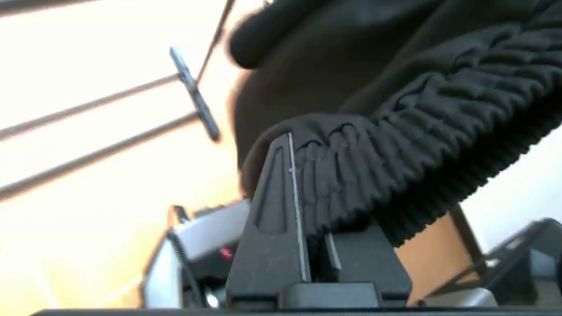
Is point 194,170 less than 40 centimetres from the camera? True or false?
False
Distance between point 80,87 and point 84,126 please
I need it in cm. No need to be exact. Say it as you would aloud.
Thirteen centimetres
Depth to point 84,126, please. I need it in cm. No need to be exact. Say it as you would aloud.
Ninety-one centimetres
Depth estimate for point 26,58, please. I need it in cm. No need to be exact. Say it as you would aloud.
Eighty-seven centimetres
